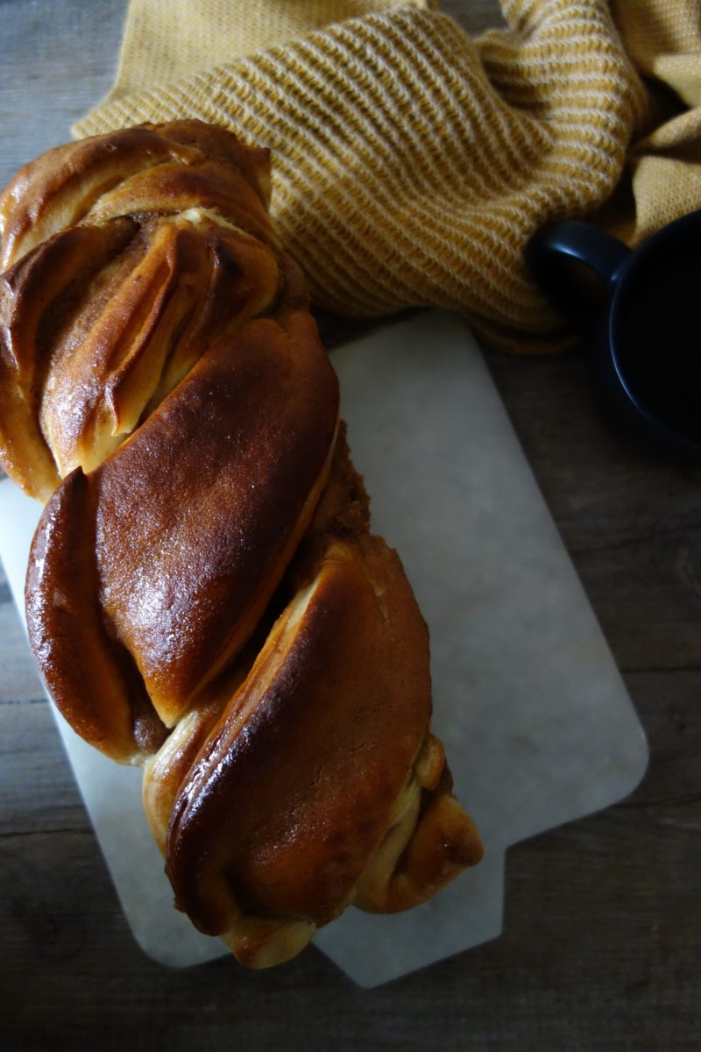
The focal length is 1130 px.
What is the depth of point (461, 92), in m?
0.390
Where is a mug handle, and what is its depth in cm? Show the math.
Position in the image: (580, 252)
Endpoints: (554, 223), (597, 312)
Size in the image = √((597 − 554)² + (312 − 223)²) = 99 px
True size ≈ 3.3 cm
Depth = focal length × true size ÷ size in the image = 1130 × 3.3 ÷ 99 = 37.7 cm
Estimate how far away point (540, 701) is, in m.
0.396
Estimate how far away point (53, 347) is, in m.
0.326
